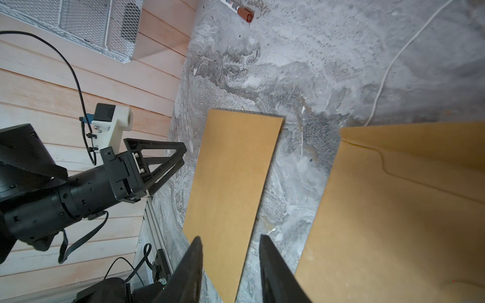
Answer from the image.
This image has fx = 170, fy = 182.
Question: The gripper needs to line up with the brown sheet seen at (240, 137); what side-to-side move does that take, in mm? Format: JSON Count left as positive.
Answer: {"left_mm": -8}

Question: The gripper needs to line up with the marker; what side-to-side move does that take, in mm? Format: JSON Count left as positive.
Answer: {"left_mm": -19}

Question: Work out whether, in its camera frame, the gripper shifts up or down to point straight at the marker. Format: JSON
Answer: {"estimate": "up"}

